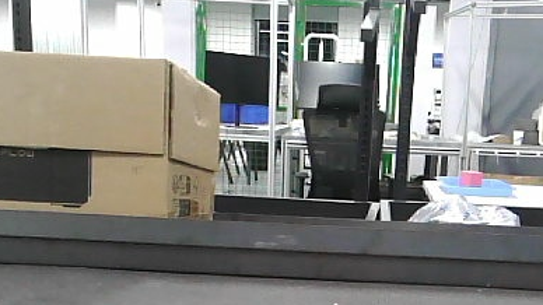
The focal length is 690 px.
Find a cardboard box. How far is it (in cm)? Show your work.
Position in the image: (9, 130)
Edge pixels: (54, 209), (63, 55)
Span in pixels = √((63 − 54)² + (209 − 55)²) = 154 px
True span ≈ 20.5 cm
Distance from the camera = focal length × true span / span in pixels = 690 × 20.5 / 154 = 91.9 cm
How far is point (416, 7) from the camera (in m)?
1.630
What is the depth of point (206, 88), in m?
1.081
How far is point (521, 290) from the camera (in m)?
0.919
